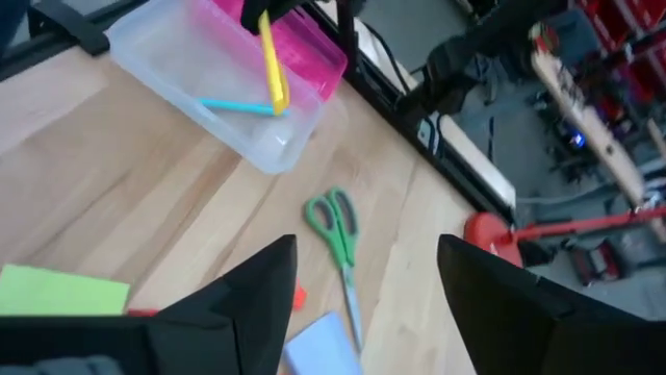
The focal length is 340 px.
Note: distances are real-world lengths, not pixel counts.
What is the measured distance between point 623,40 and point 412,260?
4.349 m

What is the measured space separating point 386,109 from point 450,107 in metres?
0.103

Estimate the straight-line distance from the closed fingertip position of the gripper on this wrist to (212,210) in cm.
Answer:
26.0

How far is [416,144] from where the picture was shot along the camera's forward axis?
601mm

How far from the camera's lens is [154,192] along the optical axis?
30.7cm

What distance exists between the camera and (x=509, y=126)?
11.272ft

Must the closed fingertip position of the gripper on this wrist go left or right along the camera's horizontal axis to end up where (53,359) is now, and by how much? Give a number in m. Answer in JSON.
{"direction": "left", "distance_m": 0.041}

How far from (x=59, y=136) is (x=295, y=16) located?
0.339 meters

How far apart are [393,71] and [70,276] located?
58.2cm

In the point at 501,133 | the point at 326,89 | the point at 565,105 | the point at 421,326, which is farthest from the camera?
the point at 501,133

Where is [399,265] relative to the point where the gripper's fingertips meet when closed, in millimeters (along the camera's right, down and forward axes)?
(80, 86, 361)

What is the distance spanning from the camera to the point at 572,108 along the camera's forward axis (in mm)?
2089

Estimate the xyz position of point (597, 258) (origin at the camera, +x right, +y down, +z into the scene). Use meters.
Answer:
(2.510, 0.651, 3.169)

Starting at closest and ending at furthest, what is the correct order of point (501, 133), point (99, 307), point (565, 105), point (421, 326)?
point (99, 307) < point (421, 326) < point (565, 105) < point (501, 133)

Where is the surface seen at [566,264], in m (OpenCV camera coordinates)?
(2.151, 0.681, 3.083)

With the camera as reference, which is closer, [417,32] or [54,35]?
[54,35]

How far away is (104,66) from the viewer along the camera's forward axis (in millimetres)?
322

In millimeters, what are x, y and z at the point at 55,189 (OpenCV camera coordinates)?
(-219, -1, 262)

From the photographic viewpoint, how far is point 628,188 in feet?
7.497

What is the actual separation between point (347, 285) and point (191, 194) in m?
0.201

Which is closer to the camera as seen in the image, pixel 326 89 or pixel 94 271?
pixel 94 271

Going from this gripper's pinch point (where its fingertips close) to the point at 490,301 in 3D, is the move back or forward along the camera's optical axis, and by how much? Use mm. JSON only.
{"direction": "back", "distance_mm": 33}

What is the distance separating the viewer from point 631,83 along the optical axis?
11.306 feet

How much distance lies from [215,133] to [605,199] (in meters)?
3.240

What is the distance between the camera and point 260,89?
0.429 metres

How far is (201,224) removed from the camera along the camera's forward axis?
12.71 inches

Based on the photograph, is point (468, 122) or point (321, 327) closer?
point (321, 327)
